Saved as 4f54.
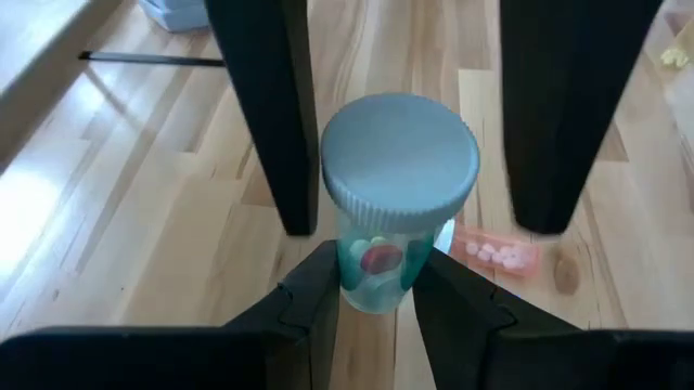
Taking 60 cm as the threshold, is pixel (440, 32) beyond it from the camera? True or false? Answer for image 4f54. False.
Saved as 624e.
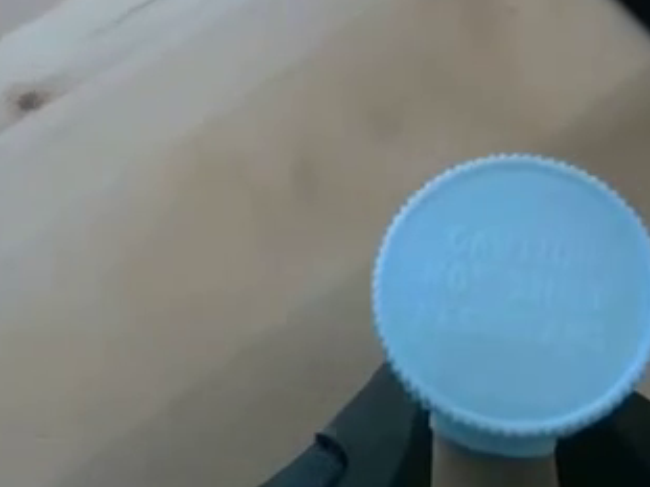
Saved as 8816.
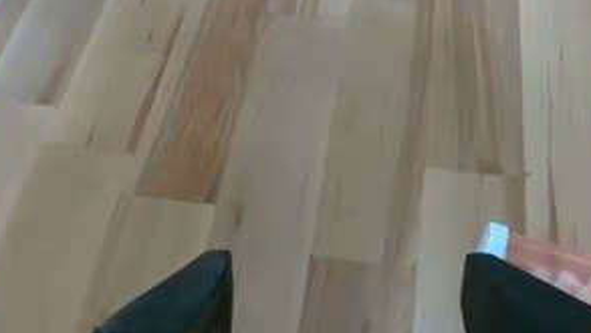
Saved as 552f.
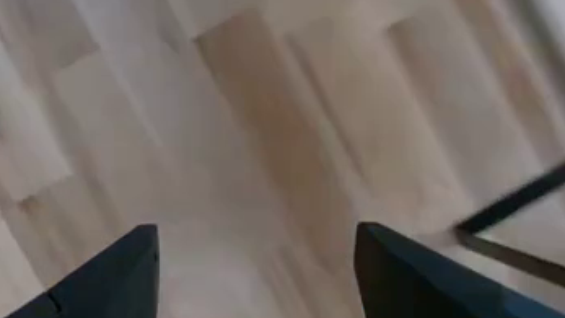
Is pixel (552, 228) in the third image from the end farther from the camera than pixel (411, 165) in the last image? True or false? False.
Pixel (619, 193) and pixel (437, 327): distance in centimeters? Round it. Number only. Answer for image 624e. 7
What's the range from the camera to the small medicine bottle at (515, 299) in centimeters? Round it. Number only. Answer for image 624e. 6
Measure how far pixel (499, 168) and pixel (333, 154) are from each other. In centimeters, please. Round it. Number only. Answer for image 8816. 7
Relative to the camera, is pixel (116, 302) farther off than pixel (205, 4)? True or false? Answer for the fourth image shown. False.
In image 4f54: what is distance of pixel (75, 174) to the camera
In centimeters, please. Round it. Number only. 29
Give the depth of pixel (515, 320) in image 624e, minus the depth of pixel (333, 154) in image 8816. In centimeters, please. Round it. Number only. -23
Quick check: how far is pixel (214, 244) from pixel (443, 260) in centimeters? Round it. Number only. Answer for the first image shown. 20
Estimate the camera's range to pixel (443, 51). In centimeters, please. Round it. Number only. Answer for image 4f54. 35
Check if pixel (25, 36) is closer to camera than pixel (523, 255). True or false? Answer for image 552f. True.
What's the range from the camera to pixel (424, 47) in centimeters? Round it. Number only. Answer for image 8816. 33
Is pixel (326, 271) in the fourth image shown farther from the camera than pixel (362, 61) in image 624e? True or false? True.
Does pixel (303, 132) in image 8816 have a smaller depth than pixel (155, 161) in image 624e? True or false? False.
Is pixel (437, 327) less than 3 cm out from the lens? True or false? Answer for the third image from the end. False.
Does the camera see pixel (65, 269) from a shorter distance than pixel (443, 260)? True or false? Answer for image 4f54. False.
